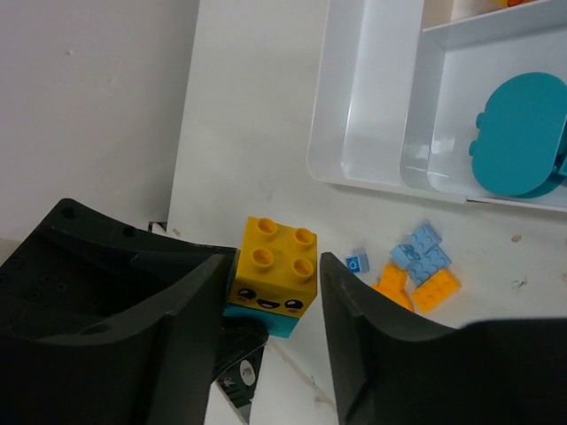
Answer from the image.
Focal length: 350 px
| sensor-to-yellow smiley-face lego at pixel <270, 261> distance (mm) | 129 |
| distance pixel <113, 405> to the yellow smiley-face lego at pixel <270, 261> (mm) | 76 |
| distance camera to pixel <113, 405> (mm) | 58 |
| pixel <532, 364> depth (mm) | 31 |
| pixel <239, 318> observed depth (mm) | 143 |
